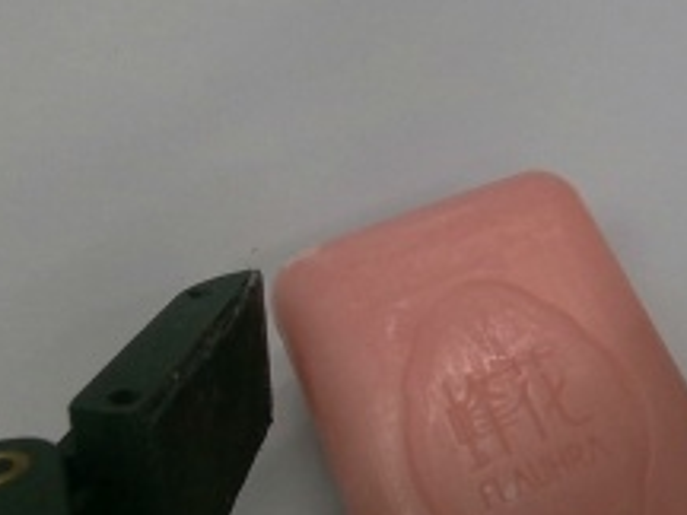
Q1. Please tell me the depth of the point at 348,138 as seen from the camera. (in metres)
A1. 0.147

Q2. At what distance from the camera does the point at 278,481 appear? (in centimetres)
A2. 12.0

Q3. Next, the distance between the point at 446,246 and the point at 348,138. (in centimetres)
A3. 5.0

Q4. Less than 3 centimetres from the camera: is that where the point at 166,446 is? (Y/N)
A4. N

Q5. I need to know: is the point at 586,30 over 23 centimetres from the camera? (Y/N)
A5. N

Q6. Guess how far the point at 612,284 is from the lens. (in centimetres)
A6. 10.0

